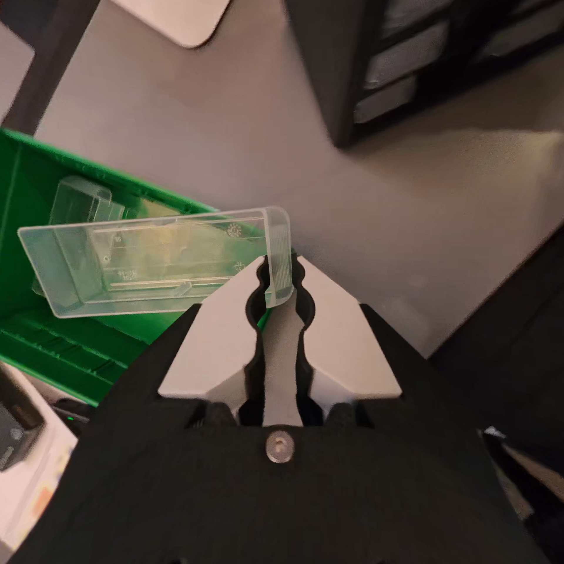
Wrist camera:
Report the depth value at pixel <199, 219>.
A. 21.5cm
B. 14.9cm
B.
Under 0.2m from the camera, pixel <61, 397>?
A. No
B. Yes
A.
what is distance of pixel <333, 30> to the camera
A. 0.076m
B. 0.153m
B.
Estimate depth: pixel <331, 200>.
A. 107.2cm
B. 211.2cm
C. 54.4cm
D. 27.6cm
D.
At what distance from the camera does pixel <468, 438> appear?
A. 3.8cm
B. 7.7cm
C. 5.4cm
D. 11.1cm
C.
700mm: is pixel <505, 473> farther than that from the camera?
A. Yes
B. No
B.
